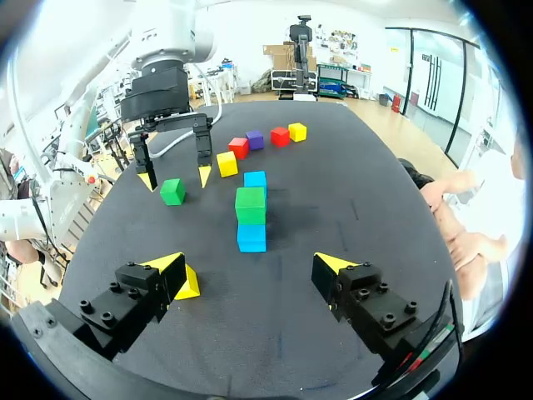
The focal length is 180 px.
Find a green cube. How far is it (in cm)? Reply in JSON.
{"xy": [251, 204], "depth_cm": 17.6}
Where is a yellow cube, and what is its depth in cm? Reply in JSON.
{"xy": [226, 160], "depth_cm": 28.8}
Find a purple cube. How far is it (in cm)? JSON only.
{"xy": [254, 137], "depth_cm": 33.9}
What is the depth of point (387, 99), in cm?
295.6
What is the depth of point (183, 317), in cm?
14.4
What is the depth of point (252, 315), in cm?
14.7
